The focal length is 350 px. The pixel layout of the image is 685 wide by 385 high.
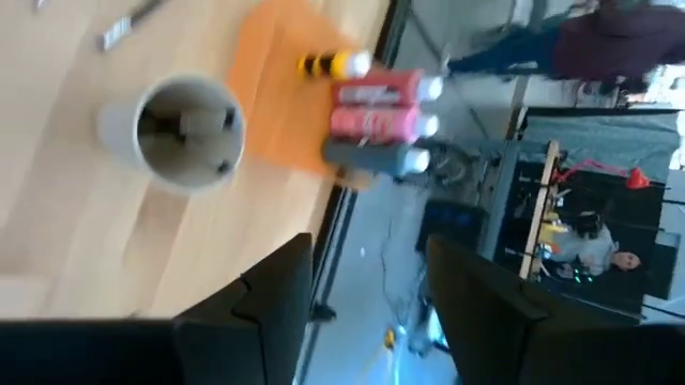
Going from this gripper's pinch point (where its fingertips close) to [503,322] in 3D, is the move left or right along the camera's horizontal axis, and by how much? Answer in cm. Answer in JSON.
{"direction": "right", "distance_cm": 2.0}

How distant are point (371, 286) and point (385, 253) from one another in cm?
25.6

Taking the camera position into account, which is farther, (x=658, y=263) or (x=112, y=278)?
(x=658, y=263)

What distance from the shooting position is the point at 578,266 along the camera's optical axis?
113.08 inches

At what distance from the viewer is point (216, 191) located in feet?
1.357

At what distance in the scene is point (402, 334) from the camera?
3.064 metres

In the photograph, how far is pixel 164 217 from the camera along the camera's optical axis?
0.369 metres

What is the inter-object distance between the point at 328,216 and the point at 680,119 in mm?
4073

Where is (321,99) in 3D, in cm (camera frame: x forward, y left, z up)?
(52.9, 2.9, 13.7)

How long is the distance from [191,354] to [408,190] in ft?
8.917

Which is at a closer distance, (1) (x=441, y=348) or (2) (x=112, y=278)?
(2) (x=112, y=278)

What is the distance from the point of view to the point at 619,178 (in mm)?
2900

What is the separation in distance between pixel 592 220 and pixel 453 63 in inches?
69.68

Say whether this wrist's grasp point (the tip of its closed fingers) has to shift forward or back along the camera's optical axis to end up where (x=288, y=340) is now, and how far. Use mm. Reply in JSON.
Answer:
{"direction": "back", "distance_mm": 33}

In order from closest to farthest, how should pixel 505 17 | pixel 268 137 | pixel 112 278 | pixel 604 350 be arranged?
pixel 604 350 < pixel 112 278 < pixel 268 137 < pixel 505 17

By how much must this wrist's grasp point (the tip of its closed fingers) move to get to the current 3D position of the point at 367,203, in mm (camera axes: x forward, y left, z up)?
(2170, -166, -72)

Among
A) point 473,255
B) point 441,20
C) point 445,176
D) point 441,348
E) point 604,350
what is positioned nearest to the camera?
point 604,350

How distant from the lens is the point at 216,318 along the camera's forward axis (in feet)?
0.190

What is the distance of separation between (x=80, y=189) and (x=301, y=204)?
286mm

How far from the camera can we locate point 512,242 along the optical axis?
108.83 inches

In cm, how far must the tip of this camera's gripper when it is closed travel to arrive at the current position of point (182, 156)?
23.8

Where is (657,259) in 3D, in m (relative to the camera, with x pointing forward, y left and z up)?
(2.707, -2.491, -0.547)

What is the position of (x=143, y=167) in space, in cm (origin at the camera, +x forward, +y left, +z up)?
(22.9, 13.0, 1.5)

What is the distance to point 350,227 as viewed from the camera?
217.1cm

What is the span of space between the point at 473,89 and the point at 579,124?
127.5cm

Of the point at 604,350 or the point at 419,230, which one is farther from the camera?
the point at 419,230

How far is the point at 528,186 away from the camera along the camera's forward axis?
9.226 ft
